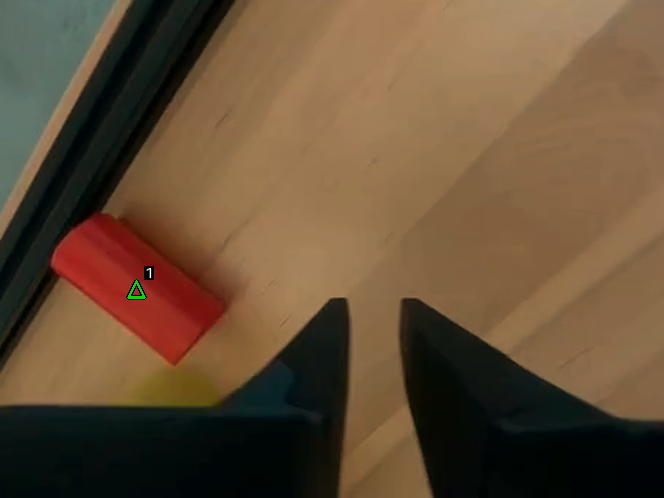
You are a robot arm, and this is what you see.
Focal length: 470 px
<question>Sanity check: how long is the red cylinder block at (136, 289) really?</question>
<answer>about 6.3 cm</answer>
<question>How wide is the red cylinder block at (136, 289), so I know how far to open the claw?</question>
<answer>about 3.1 cm</answer>
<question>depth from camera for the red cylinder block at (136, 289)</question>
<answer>about 17.5 cm</answer>
